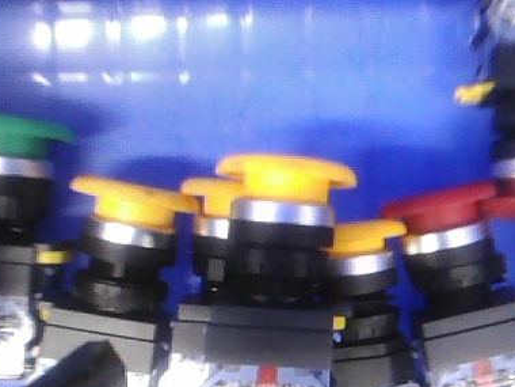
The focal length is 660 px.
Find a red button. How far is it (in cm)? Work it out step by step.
Location: (445, 209)
Edge pixels: (436, 192), (444, 229)
Apparent size = √((444 − 436)² + (229 − 192)²) = 38 px
Real size ≈ 1.2 cm
Depth = focal length × real size ÷ apparent size = 660 × 1.2 ÷ 38 = 20.8 cm
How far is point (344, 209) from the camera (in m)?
0.228
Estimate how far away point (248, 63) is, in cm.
23.0
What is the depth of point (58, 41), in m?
0.228
